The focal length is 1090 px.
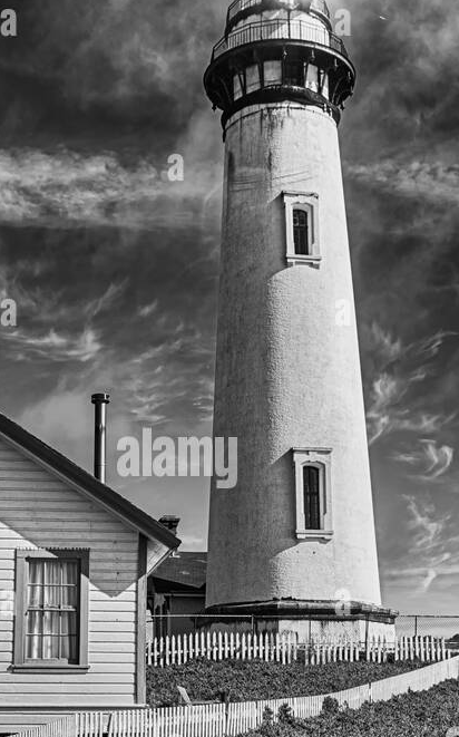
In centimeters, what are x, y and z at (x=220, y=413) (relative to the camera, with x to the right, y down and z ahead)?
(-30, 140, 3379)

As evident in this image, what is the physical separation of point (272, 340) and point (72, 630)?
1652 centimetres

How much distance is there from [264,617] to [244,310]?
940cm

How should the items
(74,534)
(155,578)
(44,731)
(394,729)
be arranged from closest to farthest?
(44,731) < (74,534) < (394,729) < (155,578)

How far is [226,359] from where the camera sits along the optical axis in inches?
1338

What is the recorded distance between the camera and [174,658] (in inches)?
1110

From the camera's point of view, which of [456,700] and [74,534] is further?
[456,700]

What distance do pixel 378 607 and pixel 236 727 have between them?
45.6 feet

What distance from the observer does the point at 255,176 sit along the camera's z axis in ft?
114

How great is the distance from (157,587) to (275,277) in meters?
13.3

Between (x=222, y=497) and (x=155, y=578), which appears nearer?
(x=222, y=497)

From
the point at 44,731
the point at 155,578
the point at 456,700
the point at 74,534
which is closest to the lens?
the point at 44,731

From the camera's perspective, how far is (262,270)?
3379cm

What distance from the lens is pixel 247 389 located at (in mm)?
32854

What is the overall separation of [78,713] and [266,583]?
586 inches

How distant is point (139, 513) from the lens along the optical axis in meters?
17.8

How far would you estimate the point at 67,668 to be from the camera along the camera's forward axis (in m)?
17.4

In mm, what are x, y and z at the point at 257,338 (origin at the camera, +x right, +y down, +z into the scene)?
(845, -871, 33165)

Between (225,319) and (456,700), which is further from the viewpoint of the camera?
(225,319)

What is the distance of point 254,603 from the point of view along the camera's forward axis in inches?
1219

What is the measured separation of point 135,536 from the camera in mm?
18043

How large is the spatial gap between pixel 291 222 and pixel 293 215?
0.79 feet

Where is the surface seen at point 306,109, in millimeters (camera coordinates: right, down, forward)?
(2386, -7981, 35439)
